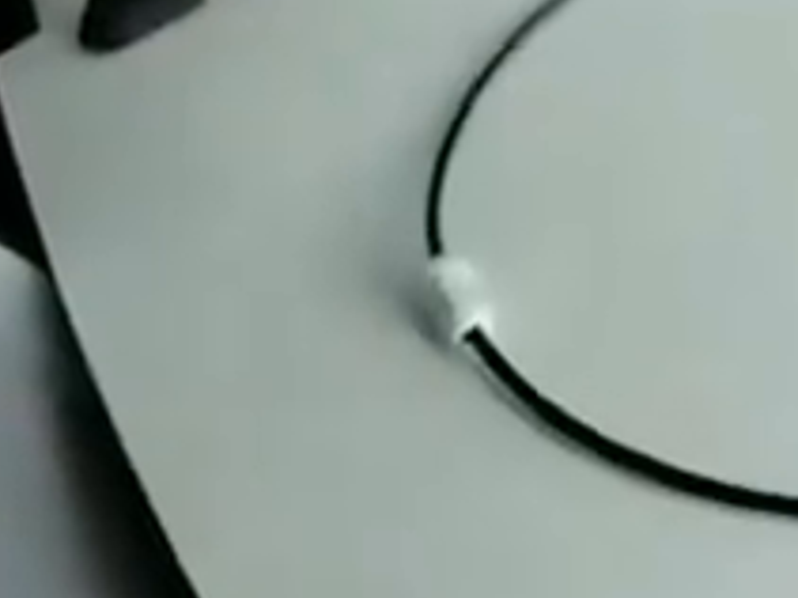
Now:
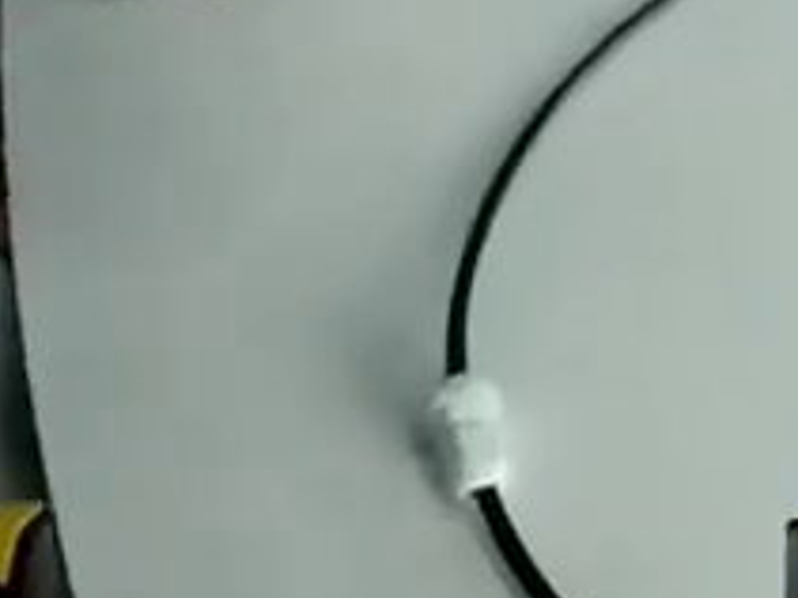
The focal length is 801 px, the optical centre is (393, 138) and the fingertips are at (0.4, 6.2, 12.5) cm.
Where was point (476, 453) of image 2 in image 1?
[463, 305]
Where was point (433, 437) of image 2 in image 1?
[426, 305]
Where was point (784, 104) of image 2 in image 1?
[668, 54]
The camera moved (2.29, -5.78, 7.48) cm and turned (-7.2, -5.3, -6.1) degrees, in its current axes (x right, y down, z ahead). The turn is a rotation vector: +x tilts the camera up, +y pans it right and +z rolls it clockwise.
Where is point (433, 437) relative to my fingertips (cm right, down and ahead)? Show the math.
Same point in image 1: (426, 305)
Lens distortion: small
Corrected for the turn = (426, 305) rotated by (7.2, 5.3, 6.1) degrees = (487, 209)
Shift in y = 209 - 437 = -228 px
Pixels from centre = 209 - 138 = 71 px
Depth = (focal length × move down - pixels from centre × move ahead) / shift = (801 × (-5.78) - 71 × 7.48) / (-228) = (-4629.78 - 531.08) / (-228) = -5160.86 / (-228) = 22.6 cm
Right of the camera ≈ 1.2 cm
Down from the camera ≈ 8.9 cm
Offset = (right, down, depth) - fingertips = (1.2, 8.9, 22.6) - (0.4, 6.2, 12.5) = (0.8, 2.7, 10.1) cm
If I closed now, would that point be between the fingertips? no
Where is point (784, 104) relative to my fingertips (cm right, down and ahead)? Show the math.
Same point in image 1: (668, 54)
Lens distortion: significant, but it mostly cancels in the depth
Corrected for the turn = (668, 54) rotated by (7.2, 5.3, 6.1) degrees = (774, -19)
Shift in y = -19 - 104 = -123 px
Pixels from centre = -19 - 138 = -157 px
Depth = (focal length × move down - pixels from centre × move ahead) / shift = (801 × (-5.78) - (-157) × 7.48) / (-123) = (-4629.78 - (-1174.36)) / (-123) = -3455.42 / (-123) = 28.1 cm
Right of the camera ≈ 15.0 cm
Down from the camera ≈ -1.3 cm
Offset = (right, down, depth) - fingertips = (15.0, -1.3, 28.1) - (0.4, 6.2, 12.5) = (14.6, -7.5, 15.6) cm
If I closed now, would that point be between the fingertips? no
